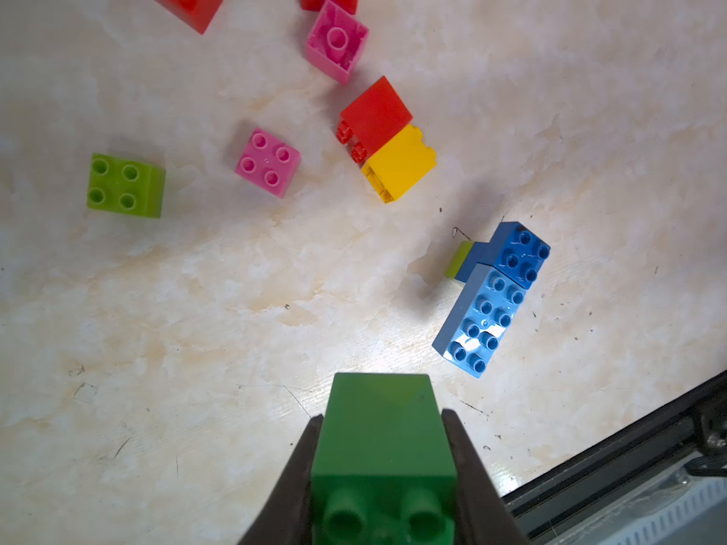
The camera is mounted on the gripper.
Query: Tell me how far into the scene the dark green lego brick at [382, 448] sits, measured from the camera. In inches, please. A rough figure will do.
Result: about 3 in
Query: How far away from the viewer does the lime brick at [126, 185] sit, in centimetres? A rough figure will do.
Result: about 19 cm
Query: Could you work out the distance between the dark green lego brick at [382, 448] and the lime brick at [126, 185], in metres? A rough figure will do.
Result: about 0.21 m
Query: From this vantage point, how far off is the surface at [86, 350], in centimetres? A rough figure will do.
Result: about 21 cm
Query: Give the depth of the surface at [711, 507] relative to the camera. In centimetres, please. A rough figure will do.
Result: about 33 cm
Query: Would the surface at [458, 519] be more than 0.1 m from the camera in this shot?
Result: no
